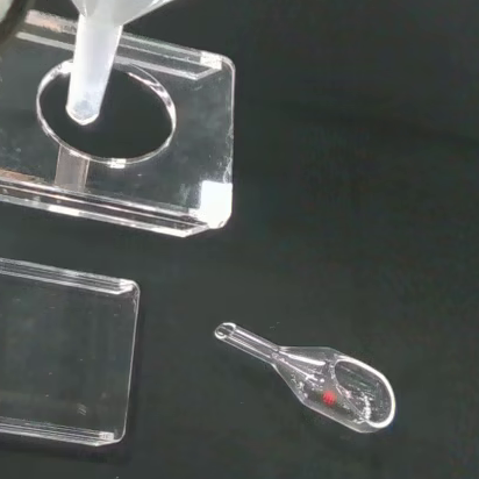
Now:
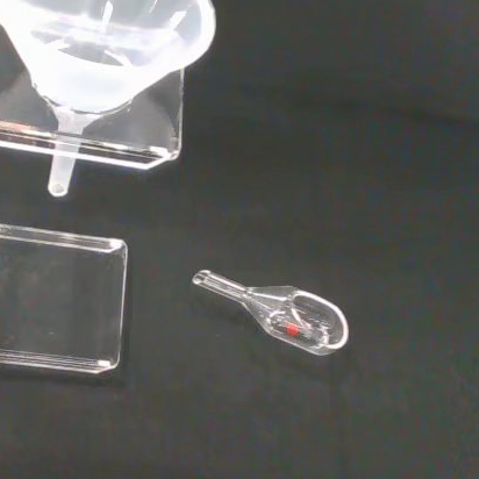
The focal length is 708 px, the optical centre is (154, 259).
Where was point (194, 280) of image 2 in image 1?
[217, 334]
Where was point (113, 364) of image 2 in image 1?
[117, 437]
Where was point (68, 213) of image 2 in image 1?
[69, 240]
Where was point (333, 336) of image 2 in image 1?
[377, 410]
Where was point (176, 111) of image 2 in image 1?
[224, 163]
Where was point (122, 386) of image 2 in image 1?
[127, 461]
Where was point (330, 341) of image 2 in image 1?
[374, 416]
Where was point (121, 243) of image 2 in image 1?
[132, 285]
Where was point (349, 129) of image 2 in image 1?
[395, 156]
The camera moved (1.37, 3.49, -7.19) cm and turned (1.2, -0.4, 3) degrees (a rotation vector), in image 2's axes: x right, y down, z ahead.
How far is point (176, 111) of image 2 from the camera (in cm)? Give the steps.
Same point in image 1: (224, 163)
Lens distortion: small
With the camera's turn undone = (224, 163) rotated by (-1.2, 0.4, -3) degrees = (224, 174)
Parallax in y = 174 − 111 = 63 px
Pixels from centre = 174 − 259 = -85 px
Depth = (focal length × move down − pixels from centre × move ahead) ÷ parallax = (708 × 3.49 − (-85) × (-7.19)) ÷ 63 = (2470.92 − 611.15) ÷ 63 = 1859.77 ÷ 63 = 29.5 cm
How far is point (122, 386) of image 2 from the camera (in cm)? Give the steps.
Same point in image 1: (127, 461)
Lens distortion: small
With the camera's turn undone = (127, 461) rotated by (-1.2, 0.4, -3) degrees = (143, 478)
Parallax in y = 478 − 386 = 92 px
Pixels from centre = 478 − 259 = 219 px
Depth = (focal length × move down − pixels from centre × move ahead) ÷ parallax = (708 × 3.49 − 219 × (-7.19)) ÷ 92 = (2470.92 − (-1574.61)) ÷ 92 = 4045.53 ÷ 92 = 44.0 cm
